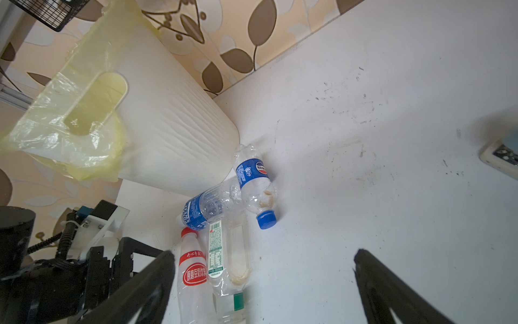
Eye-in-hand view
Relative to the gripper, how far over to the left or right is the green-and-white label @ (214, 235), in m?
0.084 m left
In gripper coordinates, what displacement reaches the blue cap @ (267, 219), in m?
0.005 m right / 0.126 m down / 0.160 m forward
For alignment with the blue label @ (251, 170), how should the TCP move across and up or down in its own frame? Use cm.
2.4 cm left / 7.6 cm down
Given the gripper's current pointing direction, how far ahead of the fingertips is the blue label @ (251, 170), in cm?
22.3 cm
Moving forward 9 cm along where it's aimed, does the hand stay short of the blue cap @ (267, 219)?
Yes
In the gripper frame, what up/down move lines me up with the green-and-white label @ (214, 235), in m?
0.157 m down
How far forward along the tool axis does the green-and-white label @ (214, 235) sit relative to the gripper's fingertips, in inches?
6.2 in
